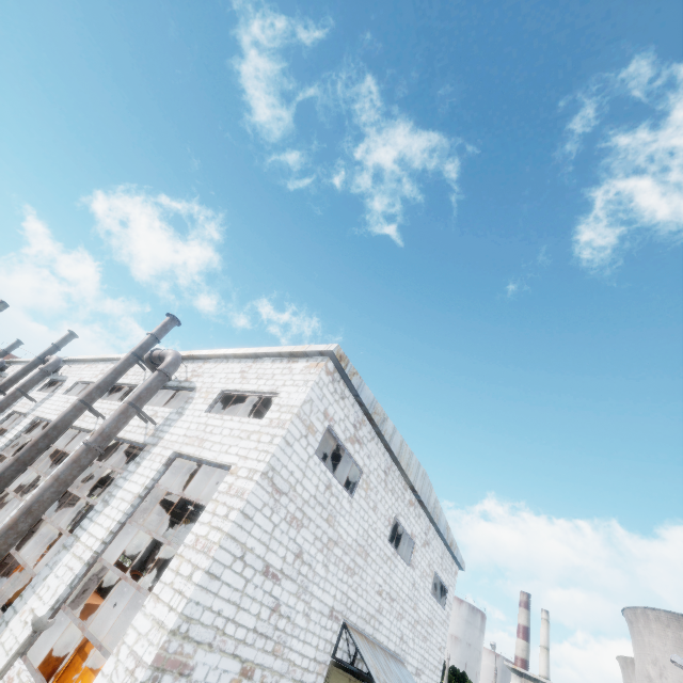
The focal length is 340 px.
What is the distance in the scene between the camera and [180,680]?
6637 mm

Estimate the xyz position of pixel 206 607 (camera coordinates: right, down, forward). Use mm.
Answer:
(-2824, 5571, 7145)

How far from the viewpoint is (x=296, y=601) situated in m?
9.33

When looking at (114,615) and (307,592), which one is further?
(114,615)

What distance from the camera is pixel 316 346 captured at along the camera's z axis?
447 inches

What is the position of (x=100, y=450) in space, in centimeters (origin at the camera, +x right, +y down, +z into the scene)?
(-772, 351, 1095)

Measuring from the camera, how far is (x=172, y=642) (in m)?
6.53

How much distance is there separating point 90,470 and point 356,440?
10.5m

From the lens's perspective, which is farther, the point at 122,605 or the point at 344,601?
the point at 122,605

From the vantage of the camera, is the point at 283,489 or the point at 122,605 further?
the point at 122,605

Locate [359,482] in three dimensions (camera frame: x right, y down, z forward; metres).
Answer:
(0.63, 5.05, 12.20)

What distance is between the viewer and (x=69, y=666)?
9.73 m

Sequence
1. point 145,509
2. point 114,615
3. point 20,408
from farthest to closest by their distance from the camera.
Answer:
point 20,408, point 114,615, point 145,509

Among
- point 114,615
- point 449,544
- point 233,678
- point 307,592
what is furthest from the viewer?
point 449,544

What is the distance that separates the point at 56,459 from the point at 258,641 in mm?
13805

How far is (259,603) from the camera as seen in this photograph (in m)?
8.30

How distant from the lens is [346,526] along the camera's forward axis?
11438 millimetres

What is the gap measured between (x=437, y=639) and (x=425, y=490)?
8.42 meters

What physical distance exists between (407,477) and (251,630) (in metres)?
8.61

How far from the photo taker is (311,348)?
11.3 m

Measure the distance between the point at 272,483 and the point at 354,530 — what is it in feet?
15.6

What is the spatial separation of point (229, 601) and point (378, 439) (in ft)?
24.0

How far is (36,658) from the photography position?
8.37 metres
